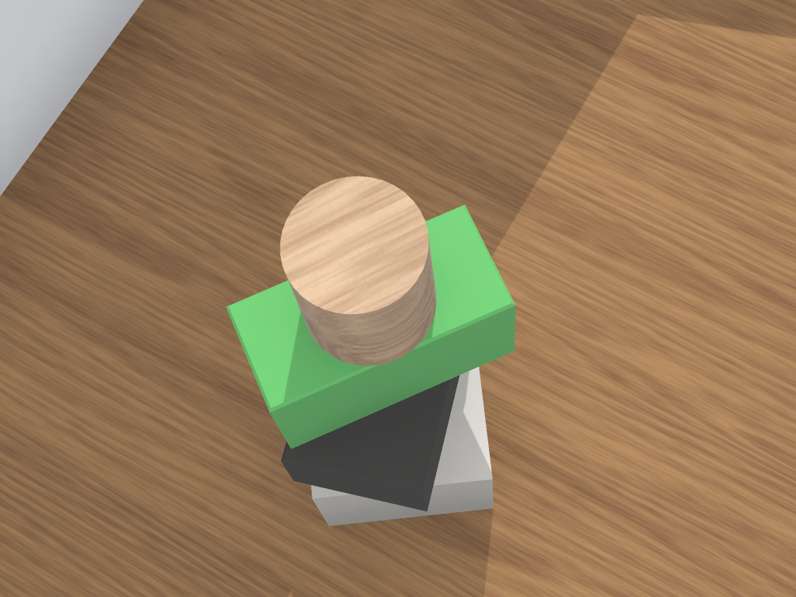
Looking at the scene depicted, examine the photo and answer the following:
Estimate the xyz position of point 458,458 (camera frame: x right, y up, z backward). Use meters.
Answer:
(0.016, -0.043, -0.361)

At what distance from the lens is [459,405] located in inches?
14.42

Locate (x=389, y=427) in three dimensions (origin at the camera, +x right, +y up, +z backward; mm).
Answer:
(-2, -32, -341)

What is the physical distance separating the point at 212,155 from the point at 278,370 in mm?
148

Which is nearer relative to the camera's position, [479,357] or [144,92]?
[479,357]

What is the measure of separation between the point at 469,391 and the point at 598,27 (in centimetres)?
14.7

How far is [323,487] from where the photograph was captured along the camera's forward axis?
360 mm

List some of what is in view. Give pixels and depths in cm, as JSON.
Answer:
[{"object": "cylinder", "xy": [361, 269], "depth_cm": 28.1}]

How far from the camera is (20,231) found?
436mm

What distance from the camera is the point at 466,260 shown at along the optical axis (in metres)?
0.318

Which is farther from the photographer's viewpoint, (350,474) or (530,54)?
(530,54)

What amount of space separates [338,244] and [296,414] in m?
0.053

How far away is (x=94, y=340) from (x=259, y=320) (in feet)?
0.401

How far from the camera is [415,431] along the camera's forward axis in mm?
340

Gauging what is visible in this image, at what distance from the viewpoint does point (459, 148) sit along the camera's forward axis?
1.428 feet

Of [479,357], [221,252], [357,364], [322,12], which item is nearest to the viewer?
[357,364]

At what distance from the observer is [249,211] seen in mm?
433

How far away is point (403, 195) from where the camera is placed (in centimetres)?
28.6
